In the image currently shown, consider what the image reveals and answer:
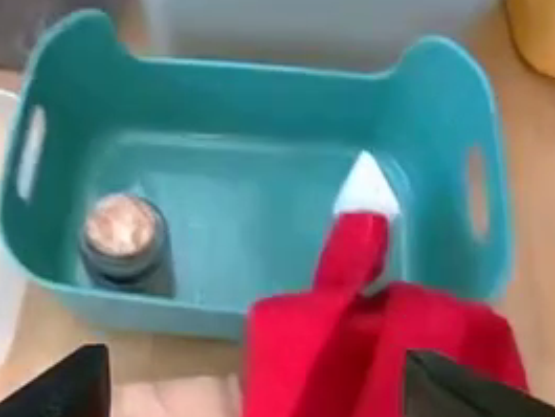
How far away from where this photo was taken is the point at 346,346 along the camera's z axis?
254 millimetres

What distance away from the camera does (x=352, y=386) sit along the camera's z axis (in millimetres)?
261

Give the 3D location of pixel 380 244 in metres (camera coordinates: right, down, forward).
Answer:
(0.040, 0.015, 0.278)

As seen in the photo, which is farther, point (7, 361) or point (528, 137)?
point (528, 137)

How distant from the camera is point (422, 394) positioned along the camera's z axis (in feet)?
0.33

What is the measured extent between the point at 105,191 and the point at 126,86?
56 mm

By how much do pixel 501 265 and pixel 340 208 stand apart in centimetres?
8.3

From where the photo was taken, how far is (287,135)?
38.0 centimetres

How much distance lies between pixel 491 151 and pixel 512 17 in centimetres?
16.9

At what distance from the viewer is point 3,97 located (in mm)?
303

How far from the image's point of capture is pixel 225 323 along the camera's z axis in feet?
0.89

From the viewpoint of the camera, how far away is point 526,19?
1.384 ft

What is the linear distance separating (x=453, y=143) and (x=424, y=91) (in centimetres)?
3.0

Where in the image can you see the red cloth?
(350,256)

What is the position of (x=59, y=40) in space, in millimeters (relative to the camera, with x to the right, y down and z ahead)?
(-101, -78, 310)

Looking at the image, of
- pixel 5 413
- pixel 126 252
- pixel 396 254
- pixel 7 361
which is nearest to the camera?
pixel 5 413

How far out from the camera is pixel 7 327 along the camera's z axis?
30.0 cm

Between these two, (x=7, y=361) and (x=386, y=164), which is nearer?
(x=7, y=361)
